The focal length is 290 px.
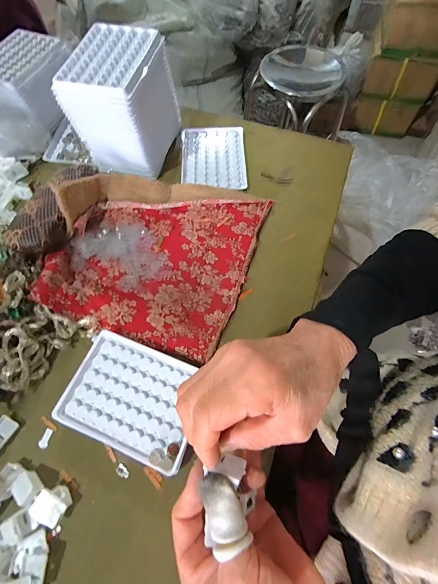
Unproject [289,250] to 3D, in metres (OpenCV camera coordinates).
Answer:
(0.091, -0.054, 0.379)

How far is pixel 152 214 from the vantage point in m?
0.397

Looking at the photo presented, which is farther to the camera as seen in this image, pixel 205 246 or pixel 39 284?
pixel 205 246

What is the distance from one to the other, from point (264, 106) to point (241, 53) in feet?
0.869

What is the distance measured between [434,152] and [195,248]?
1402mm

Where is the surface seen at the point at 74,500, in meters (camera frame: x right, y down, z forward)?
(-0.132, 0.192, 0.268)

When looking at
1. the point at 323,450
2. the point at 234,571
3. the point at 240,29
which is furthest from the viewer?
the point at 240,29

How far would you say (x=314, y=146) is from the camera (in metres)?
0.460

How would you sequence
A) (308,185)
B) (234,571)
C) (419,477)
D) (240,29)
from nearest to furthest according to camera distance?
(234,571) < (419,477) < (308,185) < (240,29)

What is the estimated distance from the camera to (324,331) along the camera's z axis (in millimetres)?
211

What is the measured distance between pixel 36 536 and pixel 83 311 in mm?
208

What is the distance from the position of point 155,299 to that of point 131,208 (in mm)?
141

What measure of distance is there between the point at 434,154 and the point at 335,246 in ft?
1.911

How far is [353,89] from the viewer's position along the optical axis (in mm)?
1405

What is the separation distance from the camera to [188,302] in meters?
0.346

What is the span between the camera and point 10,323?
1.005 ft

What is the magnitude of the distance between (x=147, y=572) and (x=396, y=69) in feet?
6.034

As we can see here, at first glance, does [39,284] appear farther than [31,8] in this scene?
No

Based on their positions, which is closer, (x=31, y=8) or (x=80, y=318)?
(x=80, y=318)

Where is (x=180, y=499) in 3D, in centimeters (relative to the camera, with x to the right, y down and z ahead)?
(-2.7, 14.9, 21.0)

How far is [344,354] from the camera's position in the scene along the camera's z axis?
20.8 centimetres

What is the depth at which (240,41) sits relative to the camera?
50.27 inches

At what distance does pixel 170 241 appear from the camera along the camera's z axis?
37.4cm
